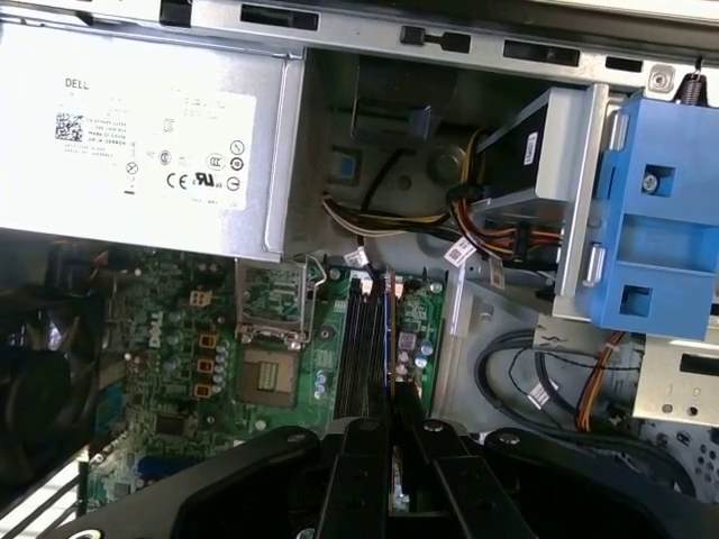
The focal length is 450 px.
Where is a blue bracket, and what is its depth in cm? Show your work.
Pixel: (657, 185)
Edges: (652, 333), (661, 101)
Apparent size = √((661 - 652)² + (333 - 101)²) = 232 px
Physical size ≈ 8.2 cm
Distance from the camera = focal length × physical size / apparent size = 450 × 8.2 / 232 = 15.9 cm
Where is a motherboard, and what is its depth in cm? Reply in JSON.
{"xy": [233, 348], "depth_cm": 31.7}
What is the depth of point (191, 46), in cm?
16.2
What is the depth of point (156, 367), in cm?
31.9
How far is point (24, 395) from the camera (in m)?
0.21
